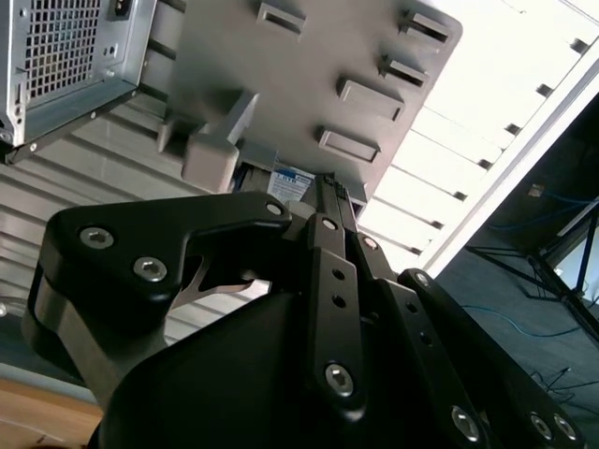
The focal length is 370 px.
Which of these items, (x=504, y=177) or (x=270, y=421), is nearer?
(x=270, y=421)

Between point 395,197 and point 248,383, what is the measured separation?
1.137ft

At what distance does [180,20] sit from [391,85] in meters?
0.188

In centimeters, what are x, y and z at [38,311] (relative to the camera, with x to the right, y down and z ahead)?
(-5.8, 2.0, 8.2)

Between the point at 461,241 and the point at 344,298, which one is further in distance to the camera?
the point at 461,241

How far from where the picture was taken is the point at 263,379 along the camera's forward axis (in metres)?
0.067

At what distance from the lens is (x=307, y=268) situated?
0.097m

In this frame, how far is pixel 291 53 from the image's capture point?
0.312 metres

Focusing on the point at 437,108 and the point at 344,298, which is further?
the point at 437,108

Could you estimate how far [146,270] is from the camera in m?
0.074

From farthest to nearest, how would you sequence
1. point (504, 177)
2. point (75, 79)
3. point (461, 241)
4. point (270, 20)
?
point (461, 241) > point (504, 177) > point (270, 20) > point (75, 79)

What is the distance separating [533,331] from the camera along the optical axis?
1.607 m

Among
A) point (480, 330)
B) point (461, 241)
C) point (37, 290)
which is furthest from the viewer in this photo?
point (461, 241)

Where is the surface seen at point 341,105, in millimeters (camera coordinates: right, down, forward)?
(38, -106, 333)

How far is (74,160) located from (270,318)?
38.2cm

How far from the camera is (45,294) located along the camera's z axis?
0.256 feet

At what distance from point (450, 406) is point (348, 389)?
2.0 cm

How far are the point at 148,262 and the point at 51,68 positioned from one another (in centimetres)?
21.3

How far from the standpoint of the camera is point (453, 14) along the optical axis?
297mm

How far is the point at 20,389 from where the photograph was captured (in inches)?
31.01

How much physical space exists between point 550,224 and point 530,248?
134 millimetres

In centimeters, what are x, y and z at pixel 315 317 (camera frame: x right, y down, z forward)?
(0.4, 2.0, 7.7)

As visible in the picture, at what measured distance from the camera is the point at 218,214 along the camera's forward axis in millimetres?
101
